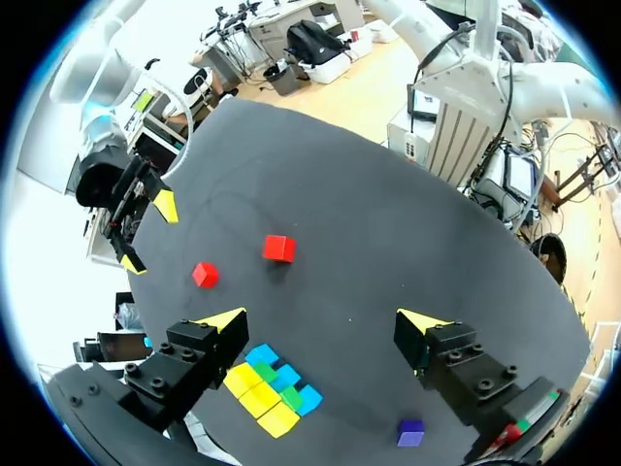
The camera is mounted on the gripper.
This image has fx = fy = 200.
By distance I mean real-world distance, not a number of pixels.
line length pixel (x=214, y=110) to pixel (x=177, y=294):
53.0 centimetres
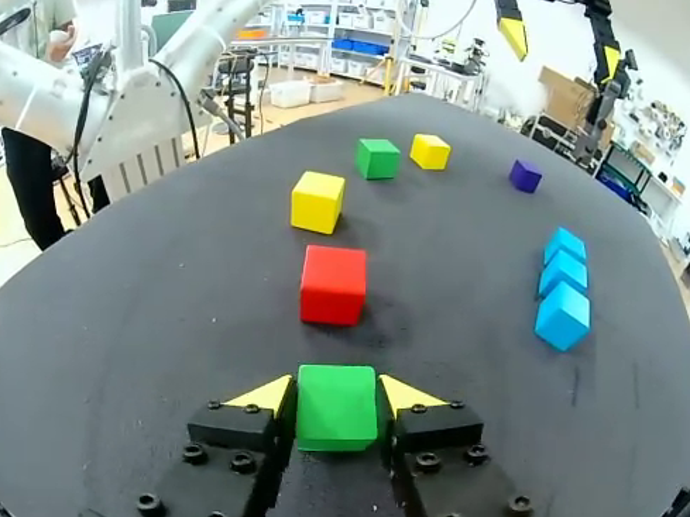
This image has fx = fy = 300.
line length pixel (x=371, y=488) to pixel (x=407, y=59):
233.8 centimetres
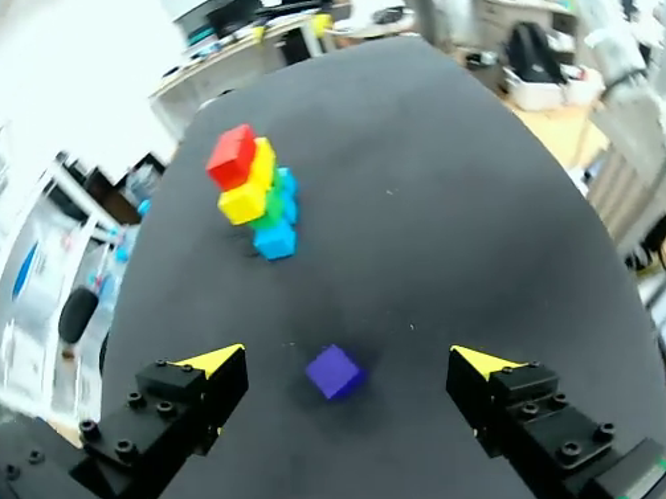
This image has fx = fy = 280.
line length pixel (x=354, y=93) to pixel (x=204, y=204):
33.3 centimetres
